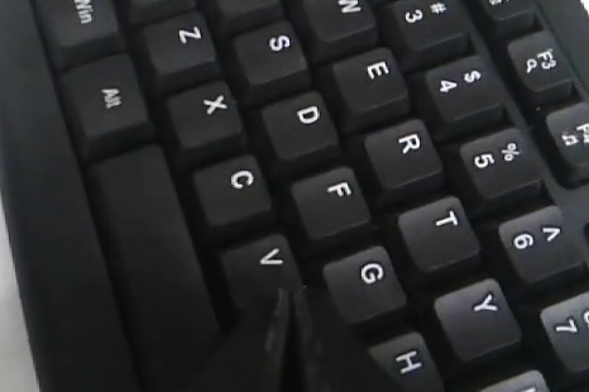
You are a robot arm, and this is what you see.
Input: What's the z-distance of the keyboard seen at (x=377, y=110) from the camera?
(a) 14 cm
(b) 27 cm
Output: a
Input: what in-plane offset gets the end effector aligned with the keyboard seen at (x=377, y=110) in the wrist cam view
(a) right by 2 cm, up by 4 cm
(b) left by 2 cm, up by 4 cm
(c) right by 2 cm, down by 4 cm
(d) left by 2 cm, down by 4 cm
Output: a
